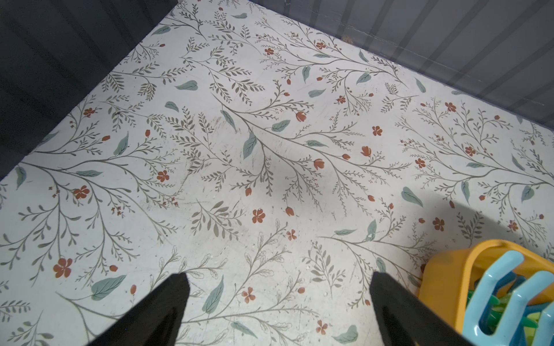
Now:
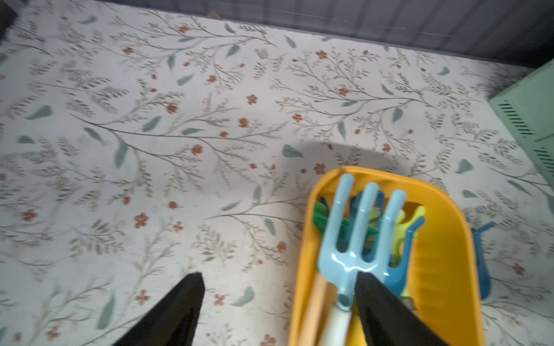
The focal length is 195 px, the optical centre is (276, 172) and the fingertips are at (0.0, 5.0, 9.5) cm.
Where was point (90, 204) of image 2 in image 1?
[215, 184]
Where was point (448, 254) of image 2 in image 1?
out of view
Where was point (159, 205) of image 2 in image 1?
[277, 207]
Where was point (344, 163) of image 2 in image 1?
[466, 228]
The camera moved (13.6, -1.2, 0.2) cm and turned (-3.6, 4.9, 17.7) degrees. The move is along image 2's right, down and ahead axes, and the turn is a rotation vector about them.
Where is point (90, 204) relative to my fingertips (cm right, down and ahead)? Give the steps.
In image 1: (215, 184)
Lens distortion: small
Corrected for the turn = (215, 184) rotated by (3.6, -4.9, -17.7) degrees = (202, 193)
Shift in x = 202 − 90 = 112 px
Pixels from centre = 202 − 276 = -74 px
Depth = (focal length × move right − pixels from centre × move ahead) / shift = (195 × 13.6 − (-74) × 0.2) / 112 = (2652 − (-14.8)) / 112 = 2666.8 / 112 = 23.8 cm
Right of the camera ≈ -22.9 cm
Down from the camera ≈ 3.6 cm
Offset = (right, down, depth) − fingertips = (-22.9, 3.6, 23.8) − (0.0, 5.0, 9.5) = (-22.9, -1.4, 14.3) cm
Is that point where the fingertips would close? no
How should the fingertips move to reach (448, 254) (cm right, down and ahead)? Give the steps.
In image 1: out of view, so can't triangulate
Depth ≈ 19.8 cm
Right of the camera ≈ 17.6 cm
Down from the camera ≈ 7.8 cm
Offset = (right, down, depth) − fingertips = (17.6, 7.8, 19.8) − (0.0, 5.0, 9.5) = (17.6, 2.8, 10.3) cm
Is that point where the fingertips would close? no
